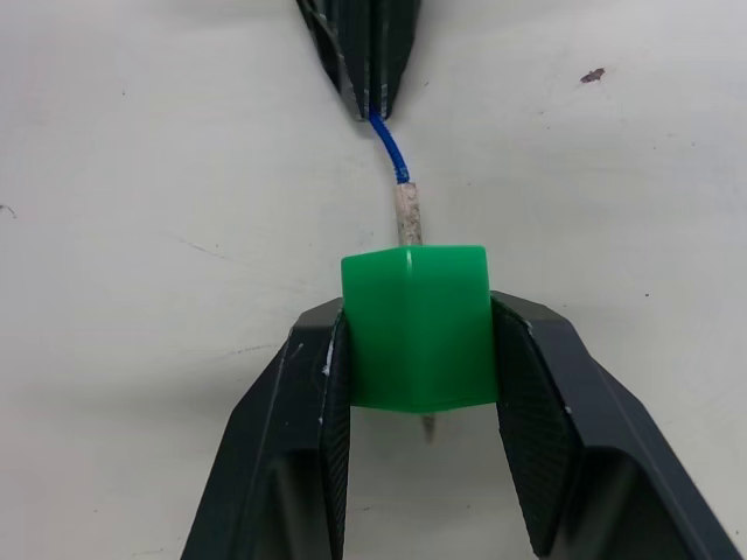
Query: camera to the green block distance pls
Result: 3.2 inches.
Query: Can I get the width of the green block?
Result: 1.0 inches.
